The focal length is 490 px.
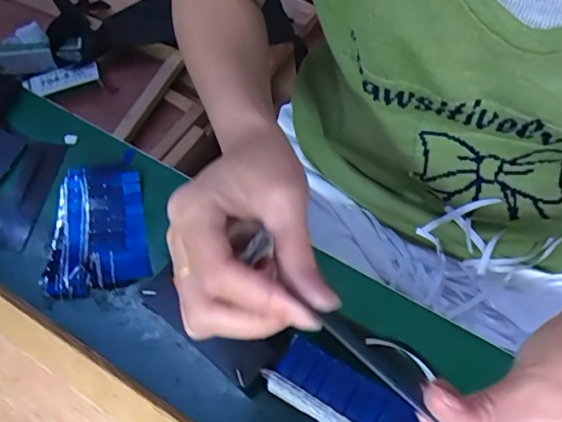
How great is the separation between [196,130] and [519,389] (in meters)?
0.541

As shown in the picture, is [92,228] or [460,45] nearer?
[460,45]

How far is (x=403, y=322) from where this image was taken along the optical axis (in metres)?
0.323

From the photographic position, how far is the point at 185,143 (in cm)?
65.7

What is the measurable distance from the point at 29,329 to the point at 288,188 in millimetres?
168

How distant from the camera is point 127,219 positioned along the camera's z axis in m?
0.364

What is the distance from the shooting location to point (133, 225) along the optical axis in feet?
1.189

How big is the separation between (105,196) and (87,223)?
24 mm

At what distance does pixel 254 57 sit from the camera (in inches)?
13.73

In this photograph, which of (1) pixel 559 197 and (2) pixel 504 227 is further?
(2) pixel 504 227

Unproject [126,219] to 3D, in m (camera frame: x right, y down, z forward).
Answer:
(-0.115, 0.007, 0.364)

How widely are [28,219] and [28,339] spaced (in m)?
0.128

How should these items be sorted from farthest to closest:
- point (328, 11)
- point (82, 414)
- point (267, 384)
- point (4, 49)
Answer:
point (4, 49) > point (328, 11) > point (267, 384) > point (82, 414)

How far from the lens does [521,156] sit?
1.134 ft

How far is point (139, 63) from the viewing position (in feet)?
2.274

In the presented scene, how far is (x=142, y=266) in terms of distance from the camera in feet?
1.140

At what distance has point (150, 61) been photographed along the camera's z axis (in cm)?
69.2

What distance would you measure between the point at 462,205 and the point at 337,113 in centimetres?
13.6

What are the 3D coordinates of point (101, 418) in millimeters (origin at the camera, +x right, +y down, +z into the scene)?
(-96, 111, 261)

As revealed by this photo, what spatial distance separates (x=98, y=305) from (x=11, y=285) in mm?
64

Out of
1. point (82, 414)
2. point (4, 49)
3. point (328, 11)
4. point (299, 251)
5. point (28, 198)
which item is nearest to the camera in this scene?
point (299, 251)

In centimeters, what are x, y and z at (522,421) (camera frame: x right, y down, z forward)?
(9.2, 8.0, 19.1)

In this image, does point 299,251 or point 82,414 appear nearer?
point 299,251
